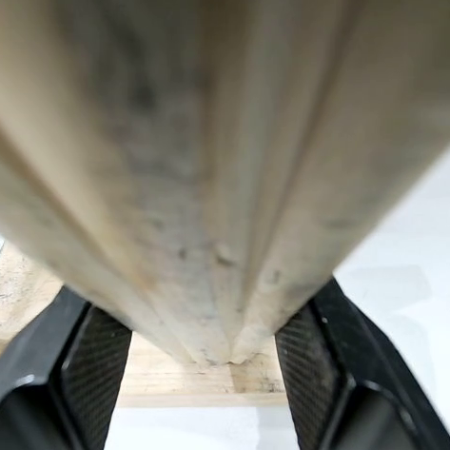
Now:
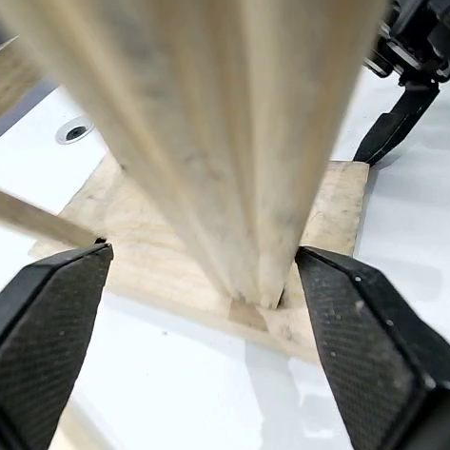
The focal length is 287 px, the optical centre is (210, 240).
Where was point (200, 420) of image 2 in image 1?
out of view
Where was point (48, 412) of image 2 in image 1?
on the gripper
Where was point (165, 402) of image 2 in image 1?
out of view
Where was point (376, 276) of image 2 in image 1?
on the gripper
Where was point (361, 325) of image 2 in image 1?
on the gripper
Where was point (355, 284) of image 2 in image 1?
on the gripper
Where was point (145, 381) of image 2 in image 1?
out of view
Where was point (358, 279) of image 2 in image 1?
on the gripper
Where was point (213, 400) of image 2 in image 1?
out of view
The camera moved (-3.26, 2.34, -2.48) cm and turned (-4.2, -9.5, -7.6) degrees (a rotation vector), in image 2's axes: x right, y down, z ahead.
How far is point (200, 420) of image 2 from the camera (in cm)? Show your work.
In image 1: out of view, so can't triangulate
Estimated depth ≈ 16.3 cm
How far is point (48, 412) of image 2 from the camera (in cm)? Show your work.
In image 1: it moves with the camera, so can't triangulate
Estimated depth ≈ 6.3 cm
